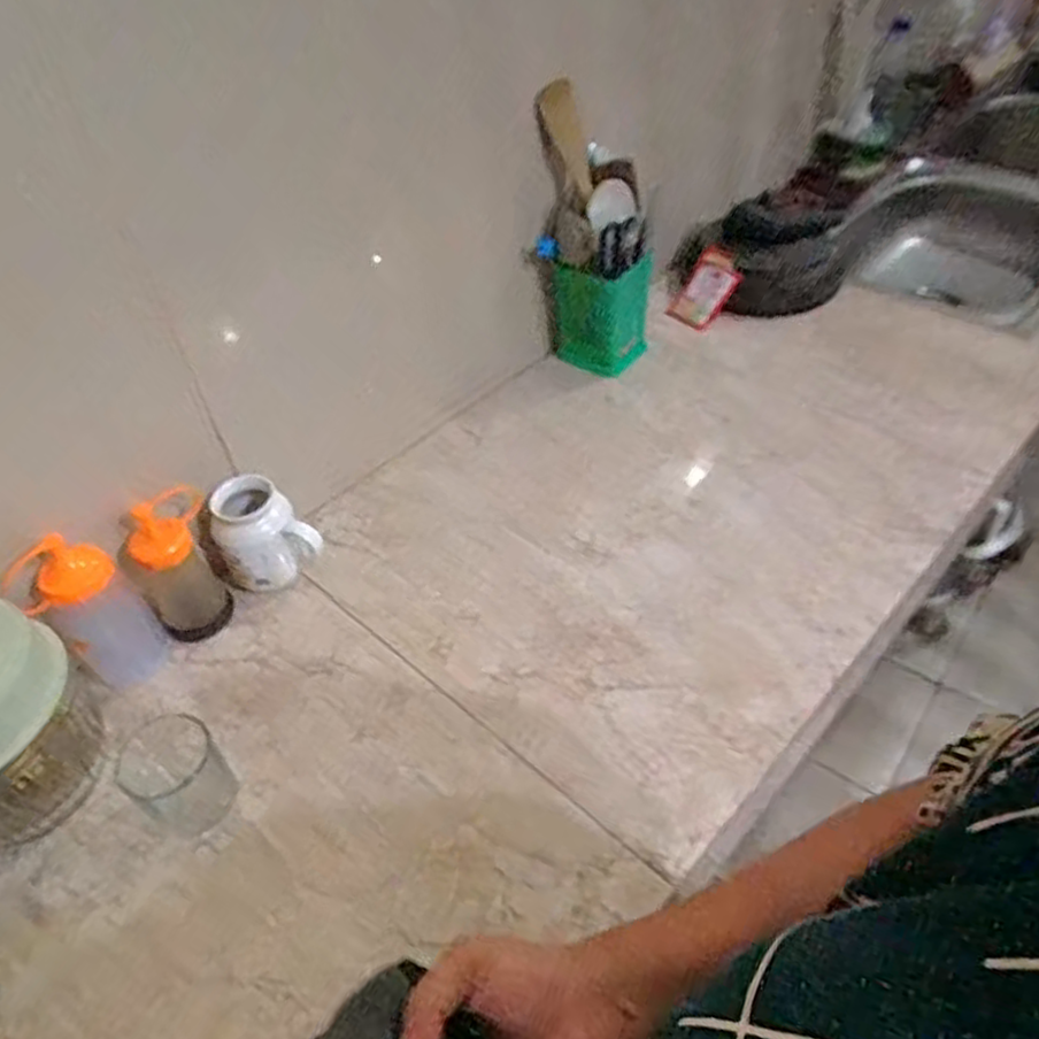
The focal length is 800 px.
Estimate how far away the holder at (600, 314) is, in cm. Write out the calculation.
Endpoints: (650, 253), (559, 359)
True size ≈ 19.0 cm
Size in the image = √((650 - 559)² + (359 - 253)²) = 140 px
Depth = focal length × true size / size in the image = 800 × 19.0 / 140 = 108.6 cm
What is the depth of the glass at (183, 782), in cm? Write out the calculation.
Endpoints: (131, 731), (222, 819)
True size ≈ 10.8 cm
Size in the image = √((222 - 131)² + (819 - 731)²) = 127 px
Depth = focal length × true size / size in the image = 800 × 10.8 / 127 = 68.0 cm
